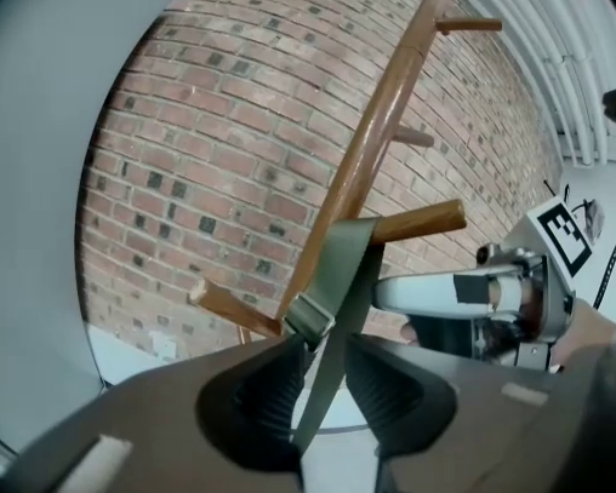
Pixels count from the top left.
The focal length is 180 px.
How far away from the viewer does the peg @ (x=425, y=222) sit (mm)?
85 millimetres.

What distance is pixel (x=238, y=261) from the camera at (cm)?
48 centimetres.

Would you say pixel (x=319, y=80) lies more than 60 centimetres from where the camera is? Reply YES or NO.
NO.

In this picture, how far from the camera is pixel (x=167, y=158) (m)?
0.38 metres.

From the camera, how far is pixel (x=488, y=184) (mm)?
540 millimetres.

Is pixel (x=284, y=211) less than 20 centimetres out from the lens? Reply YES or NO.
NO.

